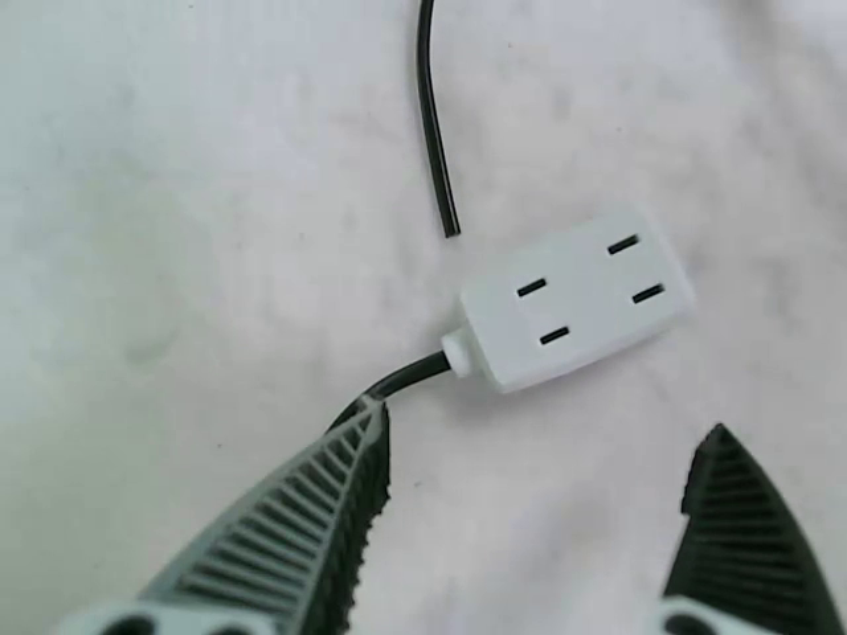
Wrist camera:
(1) Report the depth value at the white outlet socket block. I need it in inches.
Solution: 5.2 inches.
(2) Determine the physical width of the white outlet socket block. I need it in inches.
Solution: 1.2 inches.
(3) What is the longest dimension of the white outlet socket block, in inches?
Solution: 1.8 inches.
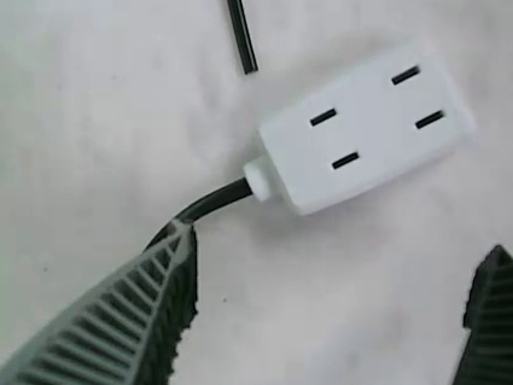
(4) Report the depth value at the white socket. I need it in inches.
Solution: 5.1 inches.
(5) Determine the physical width of the white socket. I need it in inches.
Solution: 1.1 inches.
(6) What is the longest dimension of the white socket, in inches?
Solution: 1.8 inches.
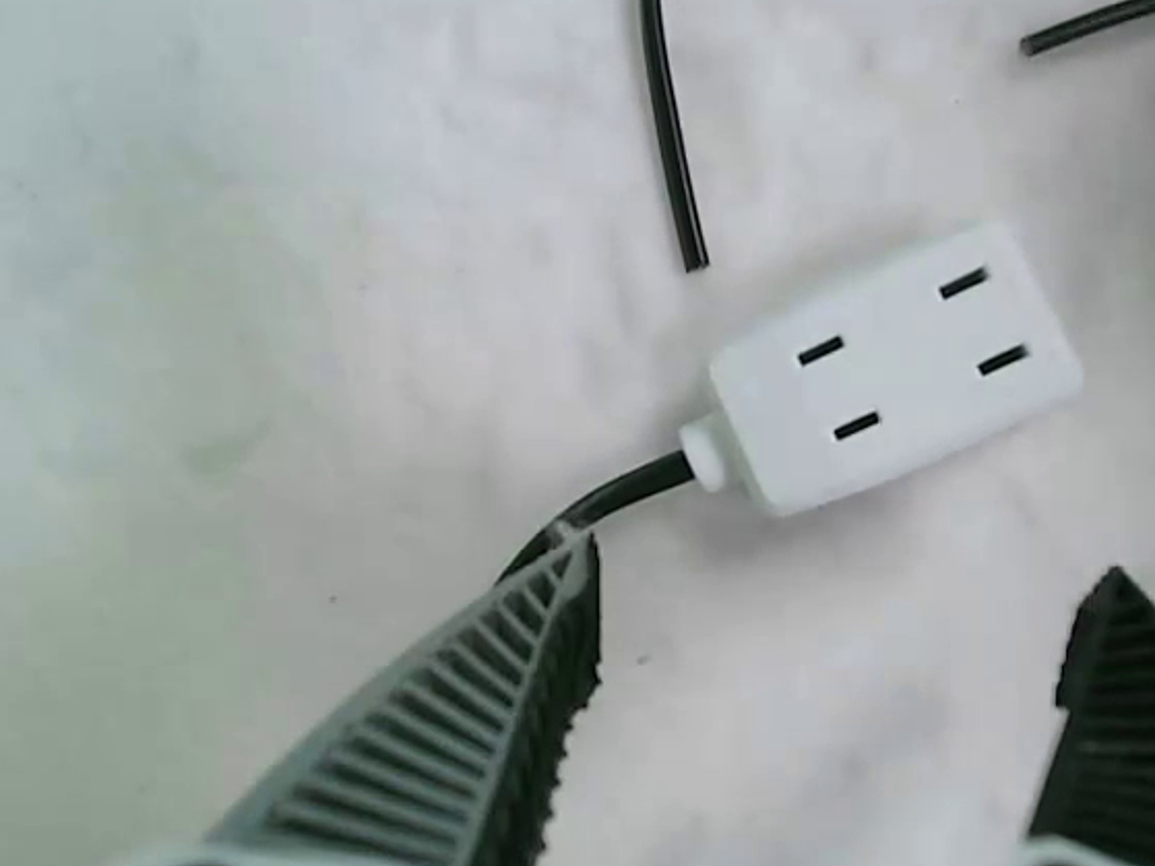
(7) Report the depth value at the white outlet socket. I need it in inches.
Solution: 5.2 inches.
(8) Determine the physical width of the white outlet socket. I need it in inches.
Solution: 1.1 inches.
(9) What is the longest dimension of the white outlet socket, in inches?
Solution: 2.2 inches.
